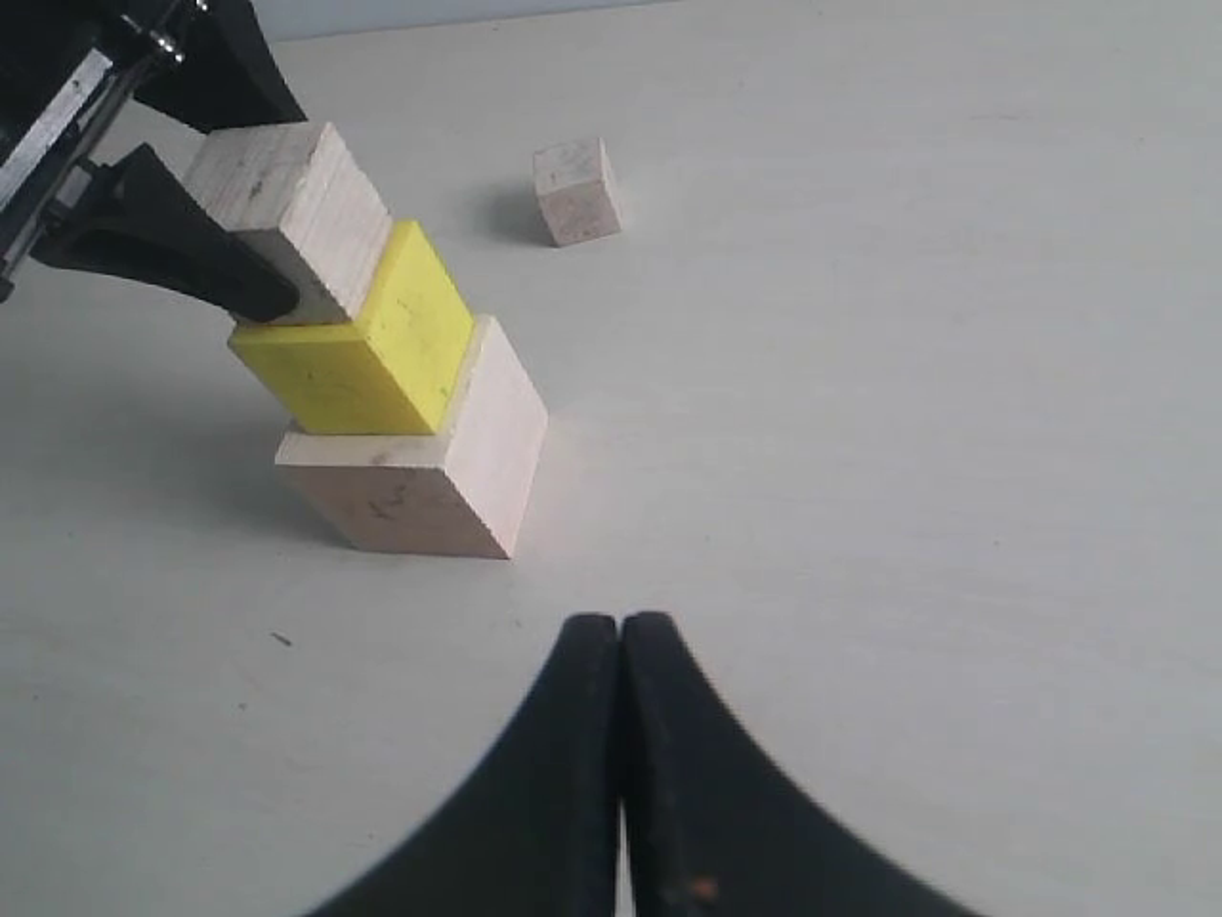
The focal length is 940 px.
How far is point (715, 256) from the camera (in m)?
0.507
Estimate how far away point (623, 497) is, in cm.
43.4
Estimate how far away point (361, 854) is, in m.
0.373
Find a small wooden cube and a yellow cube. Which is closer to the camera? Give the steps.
Small wooden cube: at (575, 182), depth ≈ 51.4 cm
Yellow cube: at (375, 373), depth ≈ 35.2 cm
Comparison: 35.2 < 51.4
Closer to the camera: yellow cube
